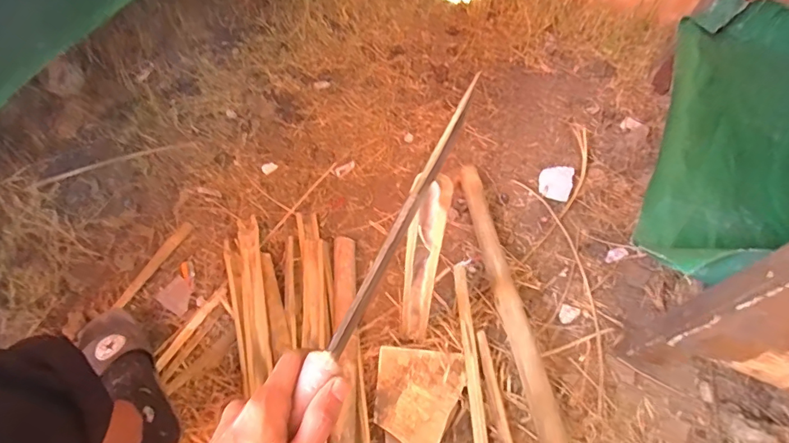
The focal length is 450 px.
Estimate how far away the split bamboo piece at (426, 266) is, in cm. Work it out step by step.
Edges: (438, 175), (406, 336)
Real size: about 20.9 cm
Apparent size = sqrt((438 - 406)^2 + (336 - 175)^2) = 164 px
Depth = focal length * real size / apparent size = 450 * 20.9 / 164 = 57.3 cm
